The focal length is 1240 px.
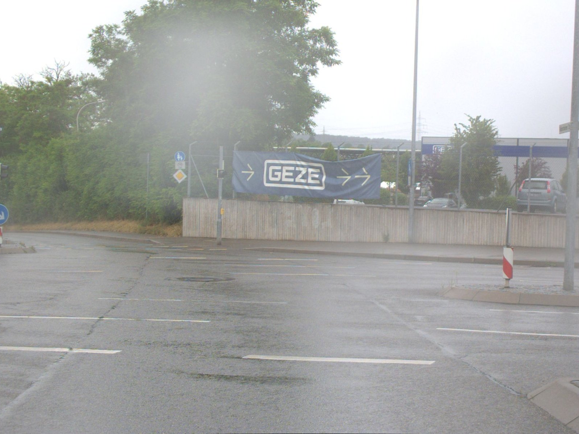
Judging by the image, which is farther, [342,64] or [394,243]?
[342,64]

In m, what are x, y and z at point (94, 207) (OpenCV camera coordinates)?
(-11.38, -0.56, 72.56)

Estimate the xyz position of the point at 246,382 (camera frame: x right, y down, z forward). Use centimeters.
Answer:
(-36, 136, 1027)

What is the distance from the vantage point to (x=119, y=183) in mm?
67473

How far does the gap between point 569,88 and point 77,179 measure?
6278 centimetres

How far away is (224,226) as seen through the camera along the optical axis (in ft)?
151

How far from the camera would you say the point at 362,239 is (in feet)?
136

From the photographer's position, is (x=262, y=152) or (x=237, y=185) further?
(x=237, y=185)

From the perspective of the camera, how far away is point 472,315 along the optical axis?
658 inches

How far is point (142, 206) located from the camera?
61.6 metres

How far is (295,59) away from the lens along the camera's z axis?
158 feet

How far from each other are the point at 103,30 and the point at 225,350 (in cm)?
4827

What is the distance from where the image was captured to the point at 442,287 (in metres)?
21.7

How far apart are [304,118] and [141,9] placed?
41.0 feet

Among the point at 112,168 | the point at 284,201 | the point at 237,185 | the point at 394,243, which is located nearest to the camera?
the point at 394,243

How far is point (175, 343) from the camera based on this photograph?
43.0 feet

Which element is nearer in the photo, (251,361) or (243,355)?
(251,361)

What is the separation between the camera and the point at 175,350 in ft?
40.9

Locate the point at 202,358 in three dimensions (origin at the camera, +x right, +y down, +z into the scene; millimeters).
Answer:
(-824, 1332, 11745)

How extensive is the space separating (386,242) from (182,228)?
13.0 m

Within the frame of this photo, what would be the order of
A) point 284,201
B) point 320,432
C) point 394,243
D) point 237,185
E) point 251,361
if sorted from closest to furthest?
point 320,432
point 251,361
point 394,243
point 284,201
point 237,185

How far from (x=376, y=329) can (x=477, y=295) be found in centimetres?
516

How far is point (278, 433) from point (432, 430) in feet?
3.33
